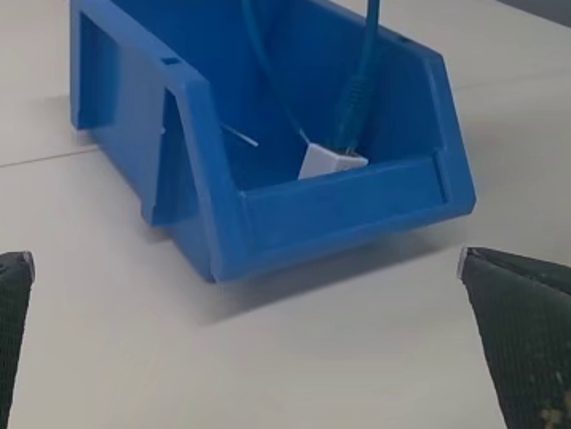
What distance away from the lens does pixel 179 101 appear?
0.691 feet

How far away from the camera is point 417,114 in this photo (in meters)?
0.27

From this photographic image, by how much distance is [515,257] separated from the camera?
0.10 m

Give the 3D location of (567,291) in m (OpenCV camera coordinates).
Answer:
(0.034, 0.009, 0.082)

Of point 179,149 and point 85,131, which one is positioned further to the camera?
point 85,131

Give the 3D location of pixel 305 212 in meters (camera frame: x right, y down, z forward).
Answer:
(0.007, -0.001, 0.230)

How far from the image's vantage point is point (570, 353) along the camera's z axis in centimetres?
7.9

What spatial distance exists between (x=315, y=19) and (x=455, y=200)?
4.41 inches

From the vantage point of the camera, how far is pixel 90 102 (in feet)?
0.97

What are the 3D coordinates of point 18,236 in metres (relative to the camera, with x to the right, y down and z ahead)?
(-0.109, 0.009, 0.245)

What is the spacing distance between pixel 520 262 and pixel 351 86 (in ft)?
0.64

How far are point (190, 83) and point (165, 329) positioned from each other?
86 mm

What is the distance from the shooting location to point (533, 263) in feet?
0.31

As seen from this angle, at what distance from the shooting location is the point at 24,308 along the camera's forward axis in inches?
3.79

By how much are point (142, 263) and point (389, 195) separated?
10.1 cm

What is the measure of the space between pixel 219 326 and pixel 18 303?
0.14m

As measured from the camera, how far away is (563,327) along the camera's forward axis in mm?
80

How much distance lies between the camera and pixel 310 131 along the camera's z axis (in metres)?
0.32

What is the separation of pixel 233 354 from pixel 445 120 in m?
0.13
